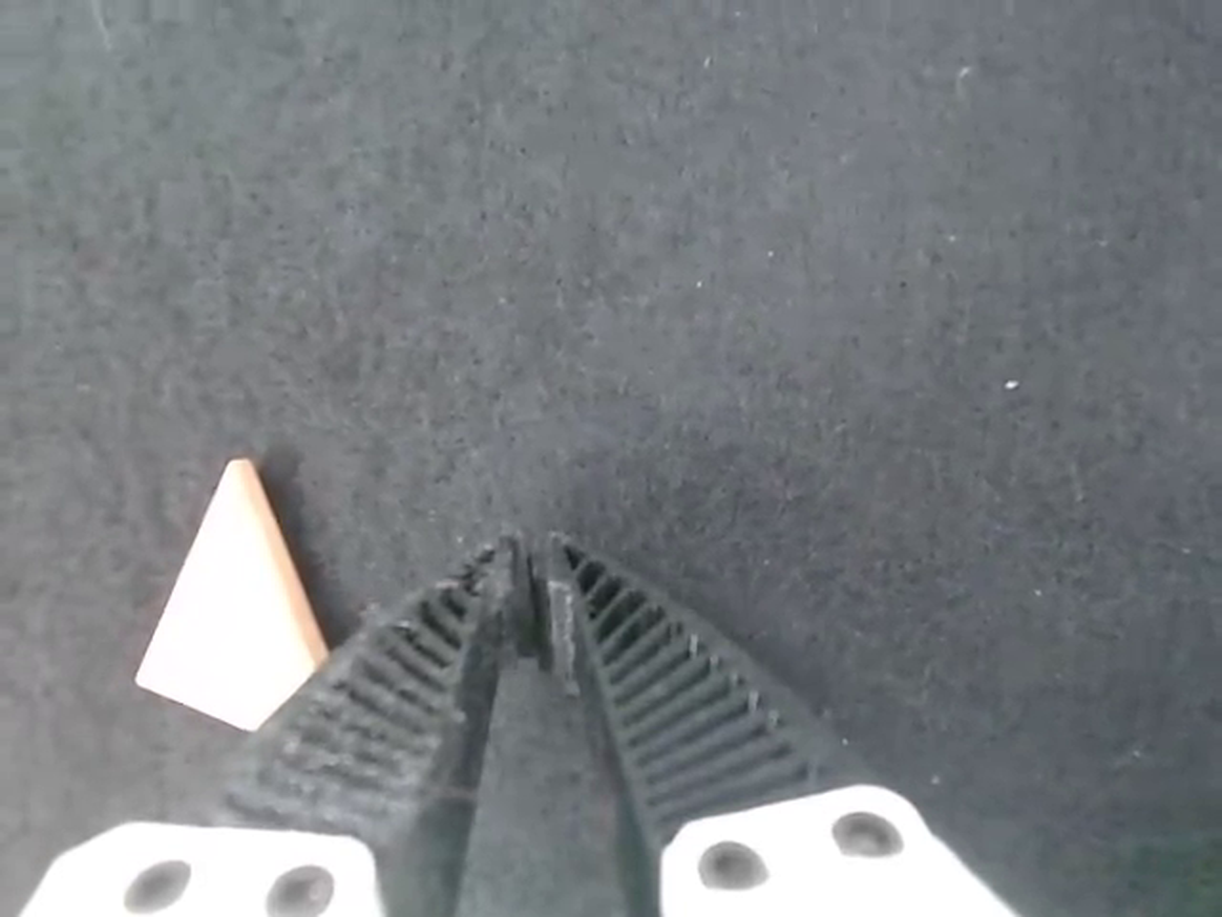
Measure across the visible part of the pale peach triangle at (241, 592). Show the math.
Physical span ≈ 2.2 cm
Endpoints: (181, 567), (320, 627)
Apparent span = √((320 − 181)² + (627 − 567)²) = 151 px
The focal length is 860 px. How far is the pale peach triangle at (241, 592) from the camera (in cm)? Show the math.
Distance from the camera = focal length × physical span ÷ apparent span = 860 × 2.2 ÷ 151 = 12.5 cm
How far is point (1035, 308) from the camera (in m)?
0.133
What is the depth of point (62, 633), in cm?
13.5
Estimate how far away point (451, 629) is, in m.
0.106
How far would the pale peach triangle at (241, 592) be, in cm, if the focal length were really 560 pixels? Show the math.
Distance from the camera = focal length × physical span ÷ apparent span = 560 × 2.2 ÷ 151 = 8.2 cm
